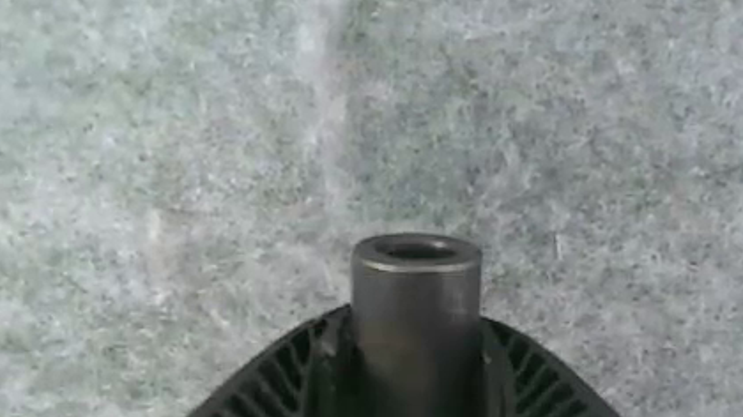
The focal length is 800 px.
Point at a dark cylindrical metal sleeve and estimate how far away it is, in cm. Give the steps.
Position in the image: (413, 299)
Edge pixels: (359, 367), (481, 366)
Apparent span = √((481 - 359)² + (367 - 366)²) = 122 px
Real span ≈ 1.9 cm
Depth = focal length · real span / apparent span = 800 · 1.9 / 122 = 12.5 cm
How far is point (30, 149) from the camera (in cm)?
15.4
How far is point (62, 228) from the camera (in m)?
0.15
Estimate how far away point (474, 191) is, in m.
0.16
